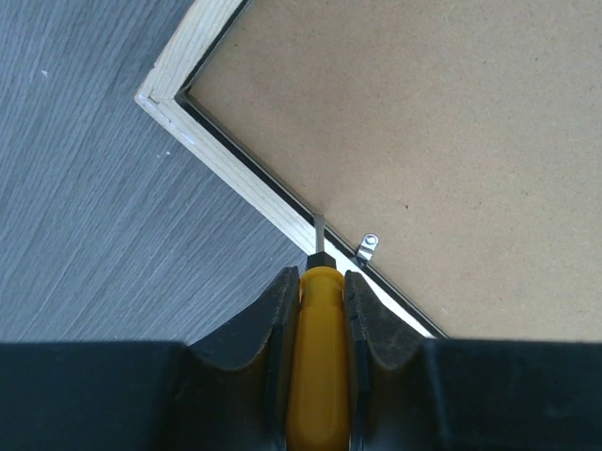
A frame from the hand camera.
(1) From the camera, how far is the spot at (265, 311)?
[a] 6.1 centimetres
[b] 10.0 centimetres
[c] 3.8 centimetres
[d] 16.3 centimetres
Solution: b
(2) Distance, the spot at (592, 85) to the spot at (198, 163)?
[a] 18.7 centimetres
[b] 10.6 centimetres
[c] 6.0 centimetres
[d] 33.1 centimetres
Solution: a
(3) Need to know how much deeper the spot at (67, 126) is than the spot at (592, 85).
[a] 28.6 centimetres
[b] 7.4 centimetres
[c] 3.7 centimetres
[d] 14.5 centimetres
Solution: b
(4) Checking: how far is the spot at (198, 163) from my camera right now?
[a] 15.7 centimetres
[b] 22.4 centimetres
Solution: b
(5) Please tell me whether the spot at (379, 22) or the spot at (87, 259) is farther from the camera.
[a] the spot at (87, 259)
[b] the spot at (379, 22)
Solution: a
